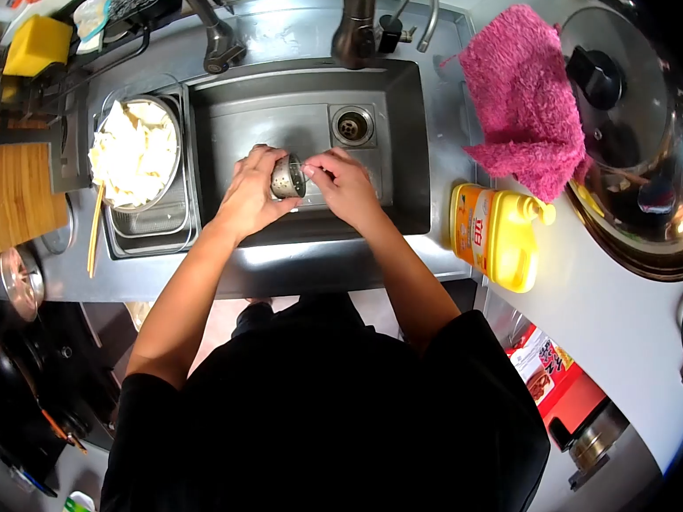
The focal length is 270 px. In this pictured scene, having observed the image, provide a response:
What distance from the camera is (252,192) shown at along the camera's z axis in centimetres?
35.2

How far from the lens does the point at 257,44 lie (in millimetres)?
376

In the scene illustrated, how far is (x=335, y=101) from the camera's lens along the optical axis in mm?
609

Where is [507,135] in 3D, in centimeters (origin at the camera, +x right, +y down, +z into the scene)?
(21.8, -15.2, 27.5)

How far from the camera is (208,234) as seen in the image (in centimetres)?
33.5

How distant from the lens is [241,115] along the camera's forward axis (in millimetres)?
585

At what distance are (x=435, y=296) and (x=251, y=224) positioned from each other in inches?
11.31

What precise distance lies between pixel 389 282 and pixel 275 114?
0.492 meters

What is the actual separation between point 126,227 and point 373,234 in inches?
21.15

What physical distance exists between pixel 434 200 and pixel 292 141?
0.370 meters

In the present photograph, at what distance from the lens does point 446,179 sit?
0.497 metres

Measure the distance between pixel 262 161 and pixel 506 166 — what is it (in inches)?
12.94

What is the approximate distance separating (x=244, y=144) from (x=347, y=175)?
1.245 feet

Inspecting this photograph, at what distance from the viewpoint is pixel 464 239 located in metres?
0.456

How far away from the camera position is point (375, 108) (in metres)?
0.628

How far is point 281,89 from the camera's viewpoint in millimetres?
574

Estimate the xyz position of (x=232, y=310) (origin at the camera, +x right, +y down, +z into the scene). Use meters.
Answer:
(-0.524, 0.267, 1.220)

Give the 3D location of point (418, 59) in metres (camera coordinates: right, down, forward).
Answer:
(0.166, -0.386, 0.417)
